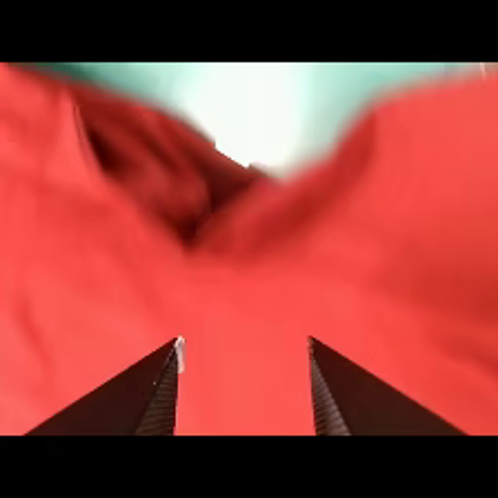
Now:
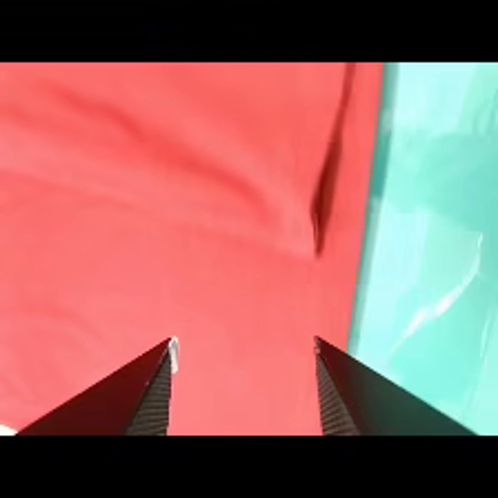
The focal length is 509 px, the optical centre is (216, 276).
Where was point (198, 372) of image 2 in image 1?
out of view
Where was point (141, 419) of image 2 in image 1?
on the gripper
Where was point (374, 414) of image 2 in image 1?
on the gripper
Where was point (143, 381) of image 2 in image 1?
on the gripper
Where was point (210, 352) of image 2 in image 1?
out of view
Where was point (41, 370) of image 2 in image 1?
out of view
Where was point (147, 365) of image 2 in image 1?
on the gripper
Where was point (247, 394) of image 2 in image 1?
out of view
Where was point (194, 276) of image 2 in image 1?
out of view
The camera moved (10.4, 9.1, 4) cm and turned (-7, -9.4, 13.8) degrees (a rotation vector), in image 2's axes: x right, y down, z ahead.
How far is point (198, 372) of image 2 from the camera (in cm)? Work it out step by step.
Match in image 1: out of view, so can't triangulate
Depth by eye ≈ 31.9 cm
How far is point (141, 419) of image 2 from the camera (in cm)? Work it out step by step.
Match in image 1: it moves with the camera, so can't triangulate
Depth by eye ≈ 13.0 cm
